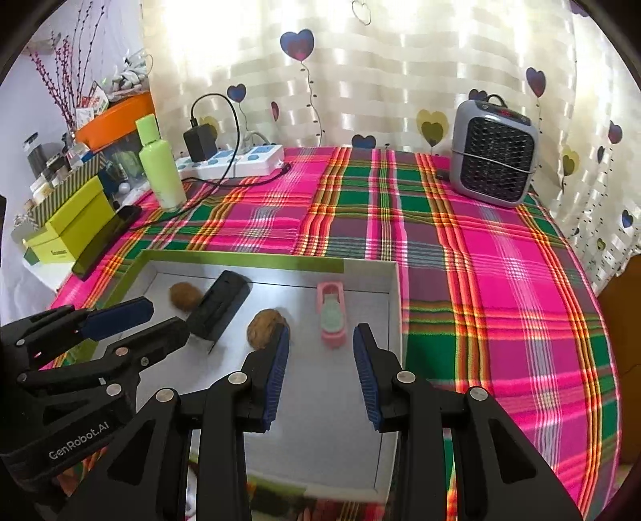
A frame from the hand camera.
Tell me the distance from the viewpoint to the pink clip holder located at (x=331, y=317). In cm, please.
around 15.5 centimeters

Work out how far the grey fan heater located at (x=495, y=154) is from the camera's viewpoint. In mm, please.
around 217 millimeters

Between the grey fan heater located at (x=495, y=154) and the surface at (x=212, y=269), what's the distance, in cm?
around 33.6 centimeters

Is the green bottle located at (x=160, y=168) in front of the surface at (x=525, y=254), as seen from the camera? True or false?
false

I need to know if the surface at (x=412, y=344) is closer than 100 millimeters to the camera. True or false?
false

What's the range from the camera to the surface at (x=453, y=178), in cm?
around 27.6 centimeters

